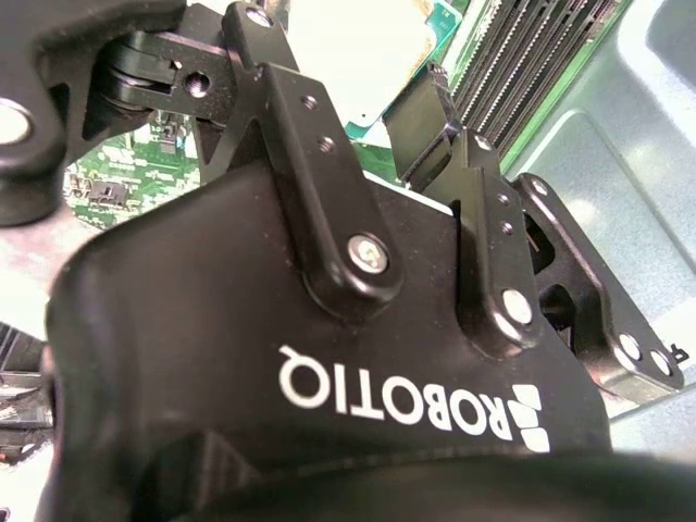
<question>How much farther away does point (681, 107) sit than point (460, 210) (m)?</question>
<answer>0.025 m</answer>
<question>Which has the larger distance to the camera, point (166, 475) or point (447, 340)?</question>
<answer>Point (447, 340)</answer>
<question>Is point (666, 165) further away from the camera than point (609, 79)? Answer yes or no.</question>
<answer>No</answer>
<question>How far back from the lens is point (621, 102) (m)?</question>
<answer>0.152 m</answer>
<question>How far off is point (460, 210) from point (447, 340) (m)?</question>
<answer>0.040 m</answer>
